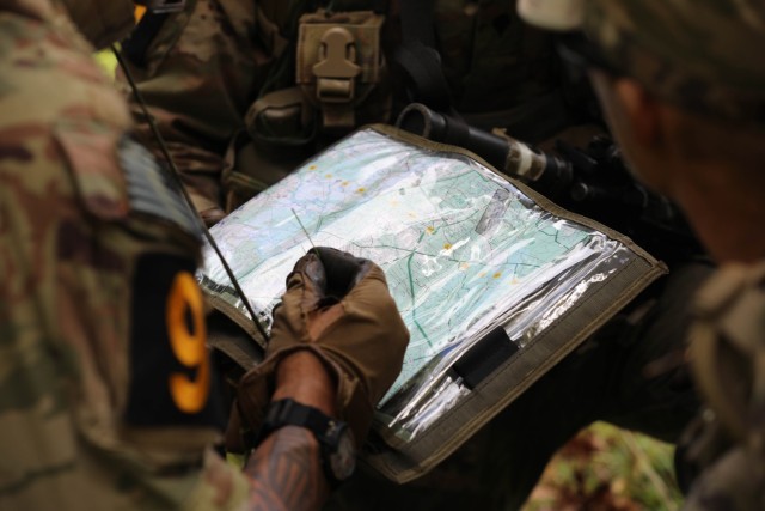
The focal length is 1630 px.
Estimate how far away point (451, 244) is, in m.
1.381
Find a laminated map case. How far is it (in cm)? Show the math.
Location: (439, 277)
Edges: (224, 219), (597, 327)
Size in pixels = √((597 − 224)² + (327 − 219)²) = 388 px
True size ≈ 32.4 cm
Depth = focal length × true size / size in pixels = 1630 × 32.4 / 388 = 136.1 cm
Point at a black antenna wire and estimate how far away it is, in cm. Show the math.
Location: (185, 193)
Edges: (111, 47), (264, 341)
Size in pixels = √((264 − 111)² + (341 − 47)²) = 331 px
True size ≈ 23.5 cm
Depth = focal length × true size / size in pixels = 1630 × 23.5 / 331 = 115.7 cm
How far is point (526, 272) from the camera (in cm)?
134.8
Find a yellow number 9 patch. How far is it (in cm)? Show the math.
Location: (188, 344)
Edges: (183, 272), (193, 413)
Size in pixels = √((193 − 183)² + (413 − 272)²) = 141 px
True size ≈ 8.8 cm
Depth = focal length × true size / size in pixels = 1630 × 8.8 / 141 = 101.7 cm
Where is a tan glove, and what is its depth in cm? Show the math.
Location: (335, 334)
Edges: (256, 430), (366, 260)
Size in pixels = √((366 − 256)² + (430 − 260)²) = 202 px
True size ≈ 15.7 cm
Depth = focal length × true size / size in pixels = 1630 × 15.7 / 202 = 126.7 cm
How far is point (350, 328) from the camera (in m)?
1.264
